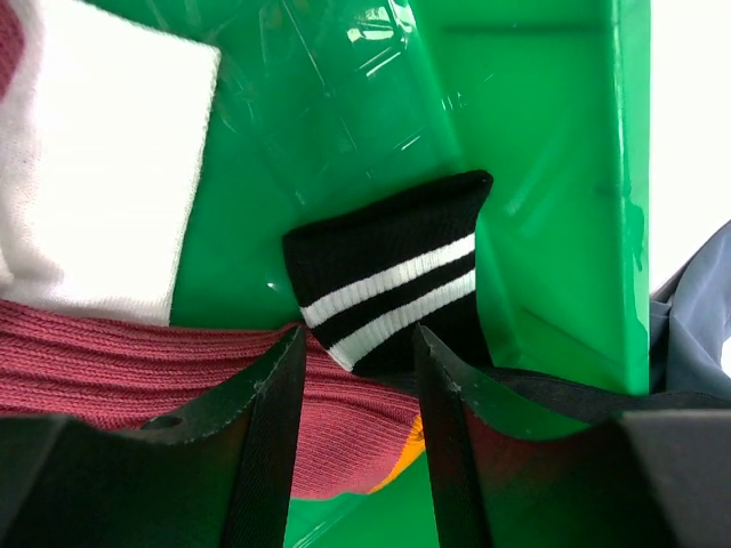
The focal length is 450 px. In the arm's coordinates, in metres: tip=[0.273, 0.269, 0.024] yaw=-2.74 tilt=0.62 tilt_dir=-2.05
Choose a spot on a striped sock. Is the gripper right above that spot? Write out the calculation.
Striped sock: at (377, 271)
Spot straight below the gripper: (349, 328)
Error right in the image ≈ 0.010 m
Error up in the image ≈ 0.019 m
Image right, in the arm's axes = (cos(yaw), sin(yaw)) = (cos(-2.74), sin(-2.74)) = (-0.920, -0.391)
Image up, in the arm's axes = (-sin(yaw), cos(yaw)) = (0.391, -0.920)
Move = error right × image right + error up × image up = 0.010 × (-0.920, -0.391) + 0.019 × (0.391, -0.920) = (-0.002, -0.021) m
New position = tip + move = (0.273, 0.269) + (-0.002, -0.021) = (0.271, 0.248) m
Length of the move = √((-0.002)² + (-0.021)²) = 0.021 m
Lined up (within 0.02 m)? 0.021 ≥ 0.02, so no
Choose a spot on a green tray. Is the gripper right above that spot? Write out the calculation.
Green tray: at (351, 102)
Spot straight below the gripper: (349, 328)
Error right in the image ≈ 0.004 m
Error up in the image ≈ 0.072 m
Image right, in the arm's axes = (cos(yaw), sin(yaw)) = (cos(-2.74), sin(-2.74)) = (-0.920, -0.391)
Image up, in the arm's axes = (-sin(yaw), cos(yaw)) = (0.391, -0.920)
Move = error right × image right + error up × image up = 0.004 × (-0.920, -0.391) + 0.072 × (0.391, -0.920) = (0.024, -0.068) m
New position = tip + move = (0.273, 0.269) + (0.024, -0.068) = (0.297, 0.201) m
Length of the move = √(0.024² + (-0.068)²) = 0.072 m
Lined up (within 0.02 m)? 0.072 ≥ 0.02, so no
